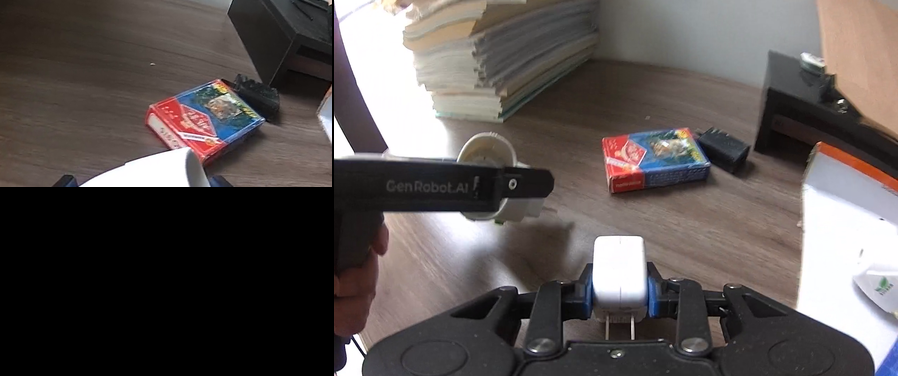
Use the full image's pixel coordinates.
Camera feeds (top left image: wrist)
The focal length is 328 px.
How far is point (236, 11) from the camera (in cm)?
45.2
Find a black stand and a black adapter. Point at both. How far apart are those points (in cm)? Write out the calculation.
Black stand: at (285, 27), depth ≈ 31.8 cm
Black adapter: at (256, 94), depth ≈ 29.3 cm
Offset across the image ≈ 8.5 cm
Depth offset = 31.8 − 29.3 = 2.5 cm
Distance = √(offset across the image² + depth offset²) = √(8.5² + 2.5²) = 8.9 cm
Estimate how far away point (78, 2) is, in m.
0.396
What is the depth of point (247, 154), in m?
0.261
